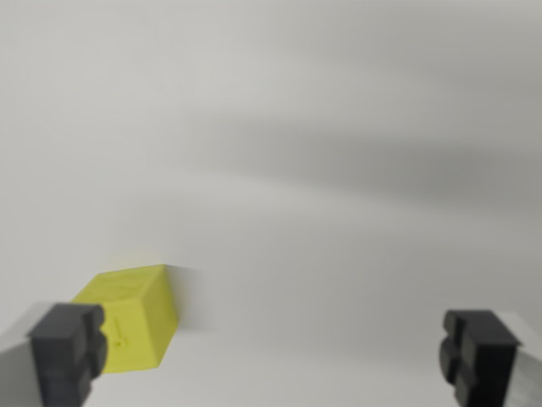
<question>Can you tell how far point x=449, y=118 is from the camera?
a. 67cm
b. 20cm
c. 44cm
d. 29cm</question>
<answer>d. 29cm</answer>
<question>Point x=329, y=78 to point x=364, y=327, how far?
a. 19cm
b. 12cm</question>
<answer>a. 19cm</answer>
<question>What is the distance between the camera and point x=329, y=78?
a. 29cm
b. 55cm
c. 15cm</question>
<answer>a. 29cm</answer>
<question>Distance between point x=401, y=359 and point x=295, y=290 please
a. 10cm
b. 18cm
c. 6cm</question>
<answer>a. 10cm</answer>
<question>Camera distance of point x=528, y=21?
a. 42cm
b. 28cm</question>
<answer>b. 28cm</answer>
<question>depth from camera for point x=295, y=290
a. 63cm
b. 33cm</question>
<answer>b. 33cm</answer>
